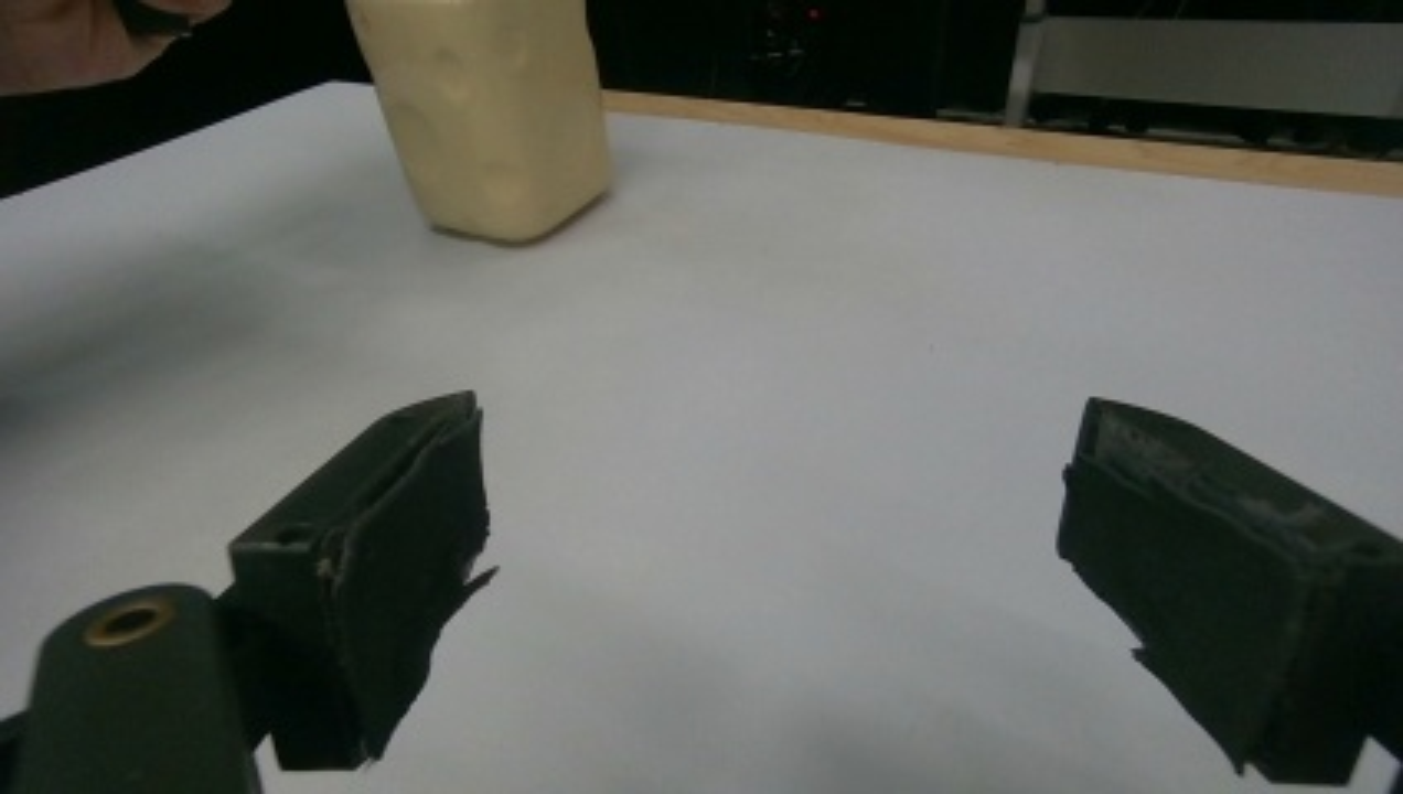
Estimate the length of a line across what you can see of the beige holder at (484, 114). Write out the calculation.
Physical size: about 9.8 cm
Opposite edges: (390, 128), (599, 98)
Apparent size = sqrt((599 - 390)^2 + (128 - 98)^2) = 211 px
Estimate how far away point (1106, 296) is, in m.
0.27
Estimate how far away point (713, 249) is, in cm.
33.0
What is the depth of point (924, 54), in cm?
157.3
